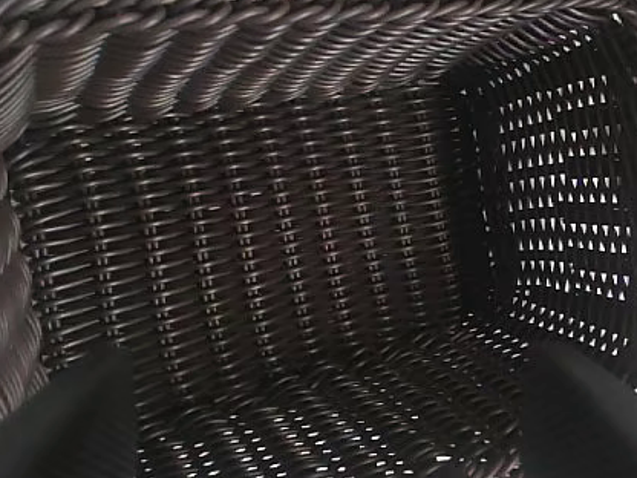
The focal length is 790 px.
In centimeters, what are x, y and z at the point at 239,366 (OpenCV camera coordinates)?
(-3.2, 5.2, 32.4)

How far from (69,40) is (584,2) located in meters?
0.18

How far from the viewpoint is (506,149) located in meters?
0.37

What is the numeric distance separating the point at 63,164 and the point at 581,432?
0.23m

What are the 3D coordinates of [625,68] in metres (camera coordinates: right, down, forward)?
(0.122, -0.068, 0.311)

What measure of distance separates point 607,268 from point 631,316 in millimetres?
22

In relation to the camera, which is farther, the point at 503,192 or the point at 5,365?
the point at 503,192

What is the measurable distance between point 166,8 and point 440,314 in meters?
0.21

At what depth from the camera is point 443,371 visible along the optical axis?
33.7cm

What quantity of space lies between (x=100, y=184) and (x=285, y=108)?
84 mm

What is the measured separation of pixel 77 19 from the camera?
0.669ft

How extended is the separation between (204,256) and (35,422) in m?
0.23

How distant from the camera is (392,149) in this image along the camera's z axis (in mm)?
358

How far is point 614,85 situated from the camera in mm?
316

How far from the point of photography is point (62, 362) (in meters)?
0.29

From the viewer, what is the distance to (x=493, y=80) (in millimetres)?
356

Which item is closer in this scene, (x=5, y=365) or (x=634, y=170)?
(x=5, y=365)

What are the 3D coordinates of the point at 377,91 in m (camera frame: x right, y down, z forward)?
(0.026, -0.066, 0.351)

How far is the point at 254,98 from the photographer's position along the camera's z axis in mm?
318

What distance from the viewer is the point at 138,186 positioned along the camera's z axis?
30.3 centimetres

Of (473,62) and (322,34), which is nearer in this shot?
(322,34)
